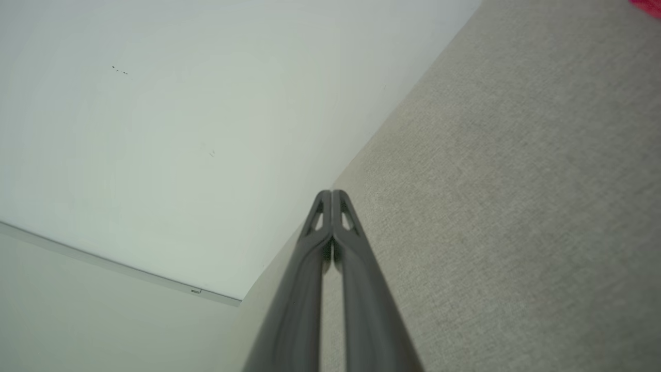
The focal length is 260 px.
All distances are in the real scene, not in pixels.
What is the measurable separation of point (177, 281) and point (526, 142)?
3.840ft

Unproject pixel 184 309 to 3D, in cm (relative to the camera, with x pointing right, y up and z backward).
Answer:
(-56.9, -49.5, -97.3)

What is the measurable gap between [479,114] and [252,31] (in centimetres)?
48.2

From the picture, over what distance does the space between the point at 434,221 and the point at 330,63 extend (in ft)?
1.477

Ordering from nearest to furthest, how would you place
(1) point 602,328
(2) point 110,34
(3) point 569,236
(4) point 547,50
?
(1) point 602,328
(3) point 569,236
(4) point 547,50
(2) point 110,34

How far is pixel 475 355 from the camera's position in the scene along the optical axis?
0.482 ft

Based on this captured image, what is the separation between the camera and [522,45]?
0.220m

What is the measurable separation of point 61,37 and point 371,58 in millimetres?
671

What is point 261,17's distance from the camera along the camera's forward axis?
0.501 meters

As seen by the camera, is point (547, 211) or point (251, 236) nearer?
point (547, 211)

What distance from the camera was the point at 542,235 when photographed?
14.5cm

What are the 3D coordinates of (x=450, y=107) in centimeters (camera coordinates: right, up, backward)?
(12.9, 8.2, -26.8)

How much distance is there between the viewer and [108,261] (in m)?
0.908

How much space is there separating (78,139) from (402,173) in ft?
2.727

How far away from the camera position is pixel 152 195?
0.741 metres

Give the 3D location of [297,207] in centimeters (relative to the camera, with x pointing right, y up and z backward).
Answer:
(-9.5, -7.3, -76.1)

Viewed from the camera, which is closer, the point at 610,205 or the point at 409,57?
the point at 610,205

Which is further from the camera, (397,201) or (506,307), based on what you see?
(397,201)

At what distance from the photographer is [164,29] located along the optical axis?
51.0cm

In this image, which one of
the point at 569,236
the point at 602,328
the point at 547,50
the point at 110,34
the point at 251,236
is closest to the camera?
the point at 602,328

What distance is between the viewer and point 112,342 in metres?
0.784

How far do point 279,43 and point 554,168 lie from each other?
528 mm

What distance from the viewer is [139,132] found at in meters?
0.633
